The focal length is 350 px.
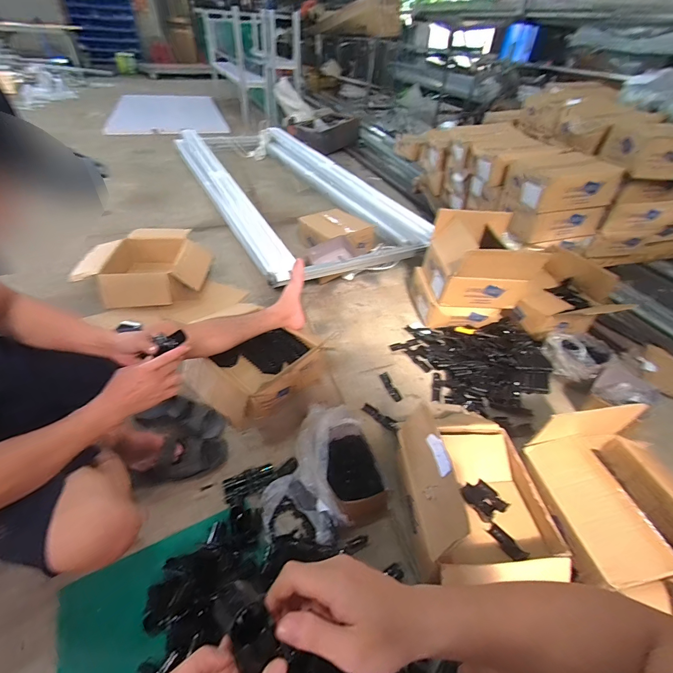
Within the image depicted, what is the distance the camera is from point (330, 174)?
89.36 inches

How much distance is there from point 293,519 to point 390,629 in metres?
0.627

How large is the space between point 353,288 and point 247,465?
0.953m

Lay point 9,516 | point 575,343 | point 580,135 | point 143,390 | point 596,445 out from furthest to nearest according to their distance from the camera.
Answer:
1. point 580,135
2. point 575,343
3. point 596,445
4. point 143,390
5. point 9,516

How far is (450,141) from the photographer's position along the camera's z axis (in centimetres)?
187.5

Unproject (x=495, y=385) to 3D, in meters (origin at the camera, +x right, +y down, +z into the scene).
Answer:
(0.528, 0.162, 1.174)

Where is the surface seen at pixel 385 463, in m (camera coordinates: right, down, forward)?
(0.139, 0.361, 1.007)

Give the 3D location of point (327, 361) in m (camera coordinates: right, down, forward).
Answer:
(-0.031, 0.090, 1.244)

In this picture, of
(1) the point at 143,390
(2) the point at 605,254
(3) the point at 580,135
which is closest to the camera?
(1) the point at 143,390

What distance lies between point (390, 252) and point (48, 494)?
1.450 metres

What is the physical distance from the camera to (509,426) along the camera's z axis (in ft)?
3.596

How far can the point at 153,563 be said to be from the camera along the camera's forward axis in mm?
769

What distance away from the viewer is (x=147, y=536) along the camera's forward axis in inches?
31.81

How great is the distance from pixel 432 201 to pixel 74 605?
2.308 metres

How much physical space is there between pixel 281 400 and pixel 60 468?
583mm

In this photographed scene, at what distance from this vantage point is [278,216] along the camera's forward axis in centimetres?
225.8

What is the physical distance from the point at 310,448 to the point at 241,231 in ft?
3.871

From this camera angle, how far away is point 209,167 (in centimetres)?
214.3

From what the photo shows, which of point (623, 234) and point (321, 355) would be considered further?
point (623, 234)

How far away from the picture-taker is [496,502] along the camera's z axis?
82.7 cm

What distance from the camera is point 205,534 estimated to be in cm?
81.6

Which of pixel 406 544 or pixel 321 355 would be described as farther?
pixel 321 355

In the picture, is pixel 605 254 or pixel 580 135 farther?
pixel 605 254
